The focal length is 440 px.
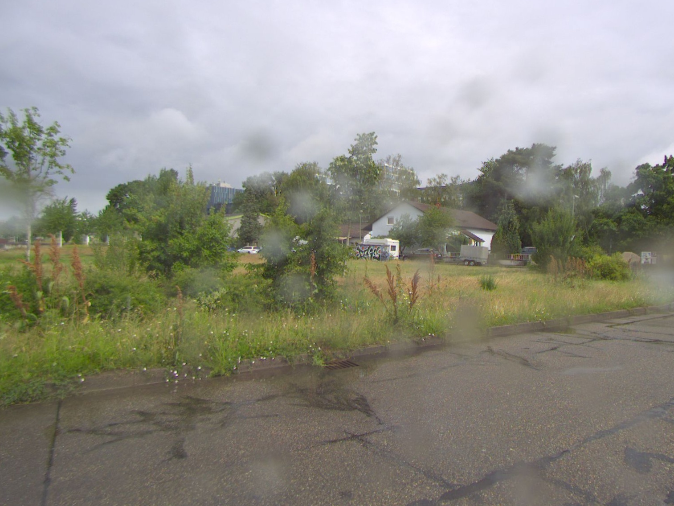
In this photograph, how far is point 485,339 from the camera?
8127 millimetres

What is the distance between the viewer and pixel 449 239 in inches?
2118

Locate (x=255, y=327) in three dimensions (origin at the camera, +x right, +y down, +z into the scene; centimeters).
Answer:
(-122, 107, 670)

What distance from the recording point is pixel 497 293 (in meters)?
11.1

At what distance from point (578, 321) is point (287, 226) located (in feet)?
22.6

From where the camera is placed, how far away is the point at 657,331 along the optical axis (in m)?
8.54

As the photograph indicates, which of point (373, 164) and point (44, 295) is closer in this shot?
point (44, 295)

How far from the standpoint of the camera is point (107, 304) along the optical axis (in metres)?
6.95

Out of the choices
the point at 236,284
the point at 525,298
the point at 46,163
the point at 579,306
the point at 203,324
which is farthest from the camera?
the point at 46,163

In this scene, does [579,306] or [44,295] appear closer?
[44,295]

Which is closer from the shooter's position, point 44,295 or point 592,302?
point 44,295

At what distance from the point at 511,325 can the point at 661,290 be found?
9252mm

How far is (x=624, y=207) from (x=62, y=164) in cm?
4155

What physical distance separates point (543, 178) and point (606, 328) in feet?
231

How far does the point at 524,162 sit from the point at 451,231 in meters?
32.9

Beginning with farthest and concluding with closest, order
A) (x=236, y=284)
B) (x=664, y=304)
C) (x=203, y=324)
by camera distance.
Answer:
(x=664, y=304) > (x=236, y=284) > (x=203, y=324)

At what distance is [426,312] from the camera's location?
8.14 m

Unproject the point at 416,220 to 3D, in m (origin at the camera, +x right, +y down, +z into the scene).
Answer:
(9.99, -3.94, 54.73)

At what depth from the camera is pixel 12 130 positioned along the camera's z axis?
15296 mm

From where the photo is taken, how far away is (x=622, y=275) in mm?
20642

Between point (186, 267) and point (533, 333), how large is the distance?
715 cm

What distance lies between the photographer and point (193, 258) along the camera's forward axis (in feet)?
31.1

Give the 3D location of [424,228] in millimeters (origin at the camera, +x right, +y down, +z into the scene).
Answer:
(10594, -2775, 52491)
